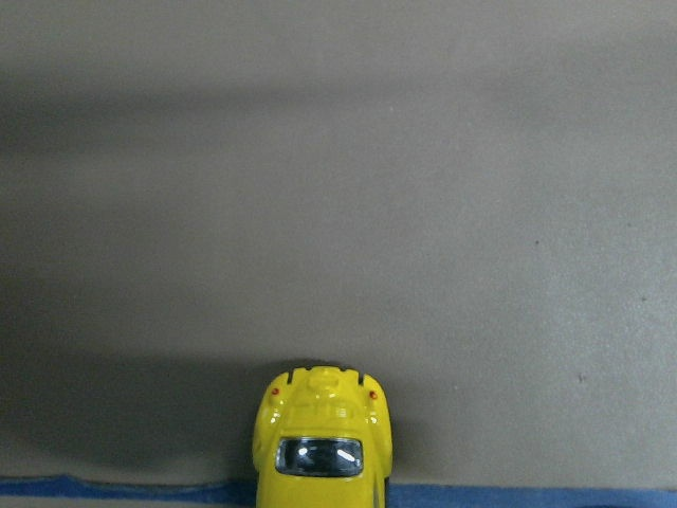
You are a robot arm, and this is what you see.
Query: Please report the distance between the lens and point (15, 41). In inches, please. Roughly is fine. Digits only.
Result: 7
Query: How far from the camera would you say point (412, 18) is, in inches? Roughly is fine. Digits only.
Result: 7
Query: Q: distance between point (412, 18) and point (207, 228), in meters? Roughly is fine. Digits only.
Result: 0.11
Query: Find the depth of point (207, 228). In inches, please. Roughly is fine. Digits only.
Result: 7
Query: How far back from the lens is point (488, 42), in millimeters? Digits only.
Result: 177
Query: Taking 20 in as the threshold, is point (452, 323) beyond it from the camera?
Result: Nope
